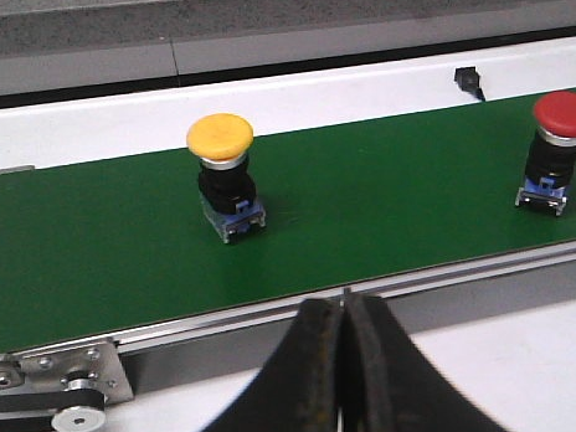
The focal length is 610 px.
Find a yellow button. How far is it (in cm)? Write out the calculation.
Position in the image: (220, 137)
Endpoints: (188, 136), (252, 136)
Size in the image = 252 − 188 = 64 px
Physical size ≈ 3.5 cm
Depth = focal length × physical size ÷ size in the image = 610 × 3.5 ÷ 64 = 33.4 cm
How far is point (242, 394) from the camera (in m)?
0.081
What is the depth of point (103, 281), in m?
0.364
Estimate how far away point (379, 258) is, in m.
0.378
